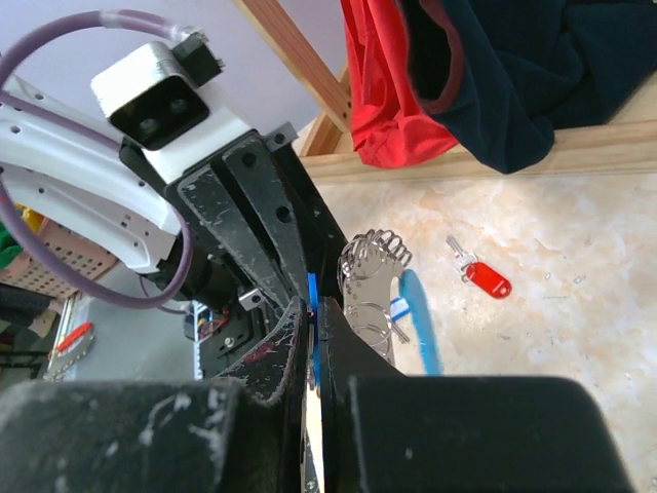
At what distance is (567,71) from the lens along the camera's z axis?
1.266 ft

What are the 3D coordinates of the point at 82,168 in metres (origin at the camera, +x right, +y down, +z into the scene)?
(-0.202, -0.067, 0.328)

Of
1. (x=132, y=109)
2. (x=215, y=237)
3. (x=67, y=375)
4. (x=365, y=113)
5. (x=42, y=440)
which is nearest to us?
(x=42, y=440)

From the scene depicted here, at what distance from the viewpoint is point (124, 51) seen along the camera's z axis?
630 millimetres

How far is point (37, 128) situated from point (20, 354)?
2.84 meters

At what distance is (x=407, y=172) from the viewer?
1.670 ft

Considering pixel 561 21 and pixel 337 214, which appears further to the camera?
pixel 337 214

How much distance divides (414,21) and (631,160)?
244mm

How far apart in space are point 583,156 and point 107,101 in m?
0.39

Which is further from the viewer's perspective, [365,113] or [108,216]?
[365,113]

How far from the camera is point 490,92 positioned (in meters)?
0.31

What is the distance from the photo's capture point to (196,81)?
7.67 inches

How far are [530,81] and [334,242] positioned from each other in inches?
10.99

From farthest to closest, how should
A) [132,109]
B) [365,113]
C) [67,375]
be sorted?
[67,375] > [365,113] > [132,109]

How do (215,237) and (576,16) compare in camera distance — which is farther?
(576,16)

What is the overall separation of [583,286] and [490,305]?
8.0 centimetres

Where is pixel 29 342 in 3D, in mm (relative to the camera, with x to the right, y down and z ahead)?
(-1879, 581, 2497)

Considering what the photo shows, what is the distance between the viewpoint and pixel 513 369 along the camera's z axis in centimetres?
34.7

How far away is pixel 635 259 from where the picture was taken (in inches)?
13.04

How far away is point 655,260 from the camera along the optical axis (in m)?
0.32

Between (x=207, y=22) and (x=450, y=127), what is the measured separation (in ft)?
1.70

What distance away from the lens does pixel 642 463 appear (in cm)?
27.3

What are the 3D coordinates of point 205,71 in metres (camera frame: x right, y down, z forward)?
(-0.059, -0.086, 0.193)
